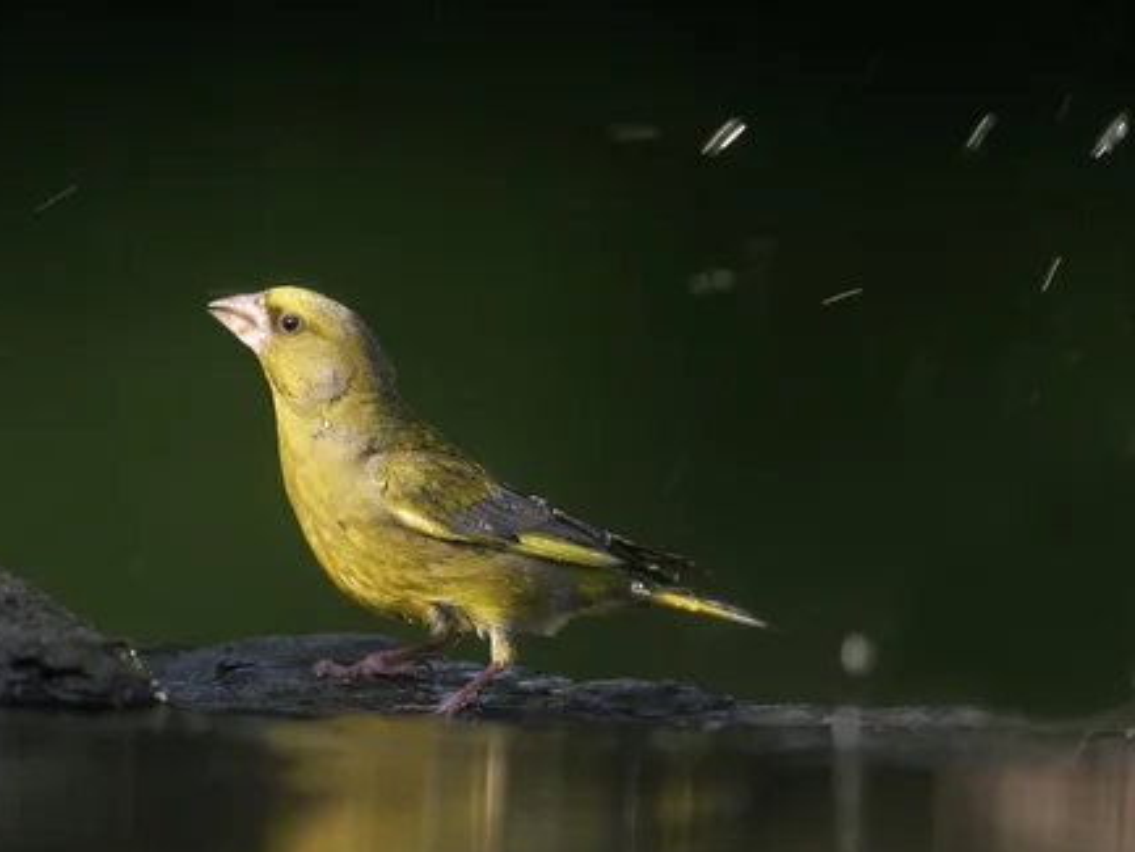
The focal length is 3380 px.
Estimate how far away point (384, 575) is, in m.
0.80
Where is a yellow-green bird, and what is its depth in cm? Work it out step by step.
Location: (428, 504)
Edges: (208, 310), (758, 625)
Apparent size = √((758 − 208)² + (625 − 310)²) = 634 px
Real size ≈ 15.0 cm
Distance = focal length × real size / apparent size = 3380 × 15.0 / 634 = 80.0 cm
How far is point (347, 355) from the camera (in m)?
0.82
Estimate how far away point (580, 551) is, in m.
0.79
